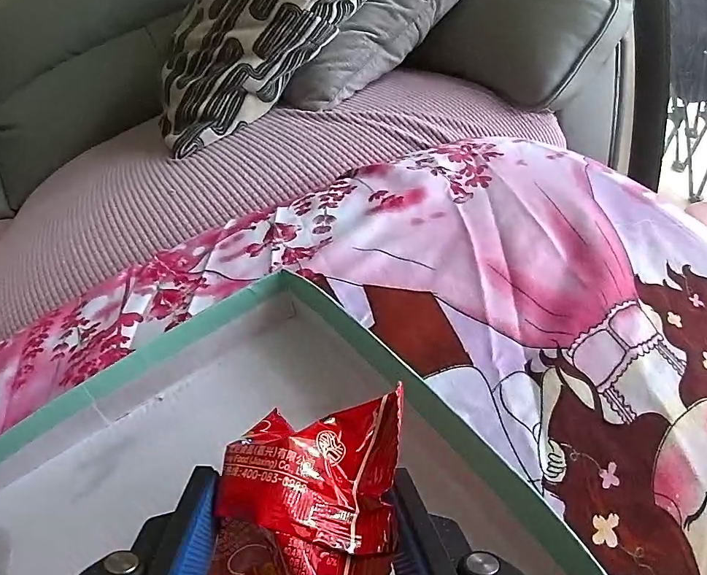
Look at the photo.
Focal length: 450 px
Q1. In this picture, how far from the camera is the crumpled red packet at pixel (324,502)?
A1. 4 inches

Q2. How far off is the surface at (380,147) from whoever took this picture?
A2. 17 inches

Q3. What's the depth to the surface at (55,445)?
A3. 7 inches

